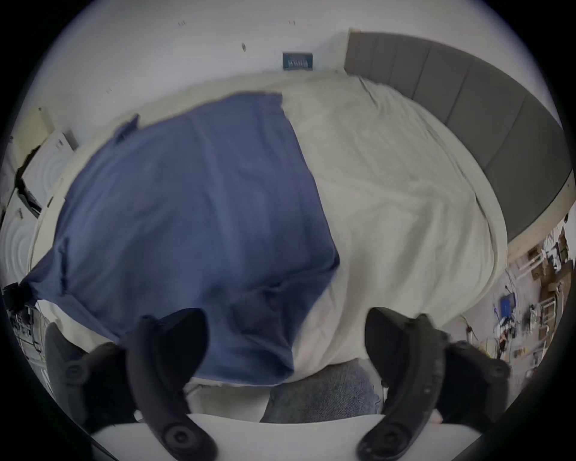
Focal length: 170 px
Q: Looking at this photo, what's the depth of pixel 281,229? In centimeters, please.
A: 16.0 cm
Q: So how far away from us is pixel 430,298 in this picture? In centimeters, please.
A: 12.7 cm
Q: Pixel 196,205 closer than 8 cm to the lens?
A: no
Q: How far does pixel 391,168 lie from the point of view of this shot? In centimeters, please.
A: 21.3 cm
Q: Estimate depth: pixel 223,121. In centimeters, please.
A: 26.4 cm
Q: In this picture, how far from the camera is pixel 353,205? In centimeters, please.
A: 17.5 cm
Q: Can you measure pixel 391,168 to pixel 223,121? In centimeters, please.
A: 30.3 cm
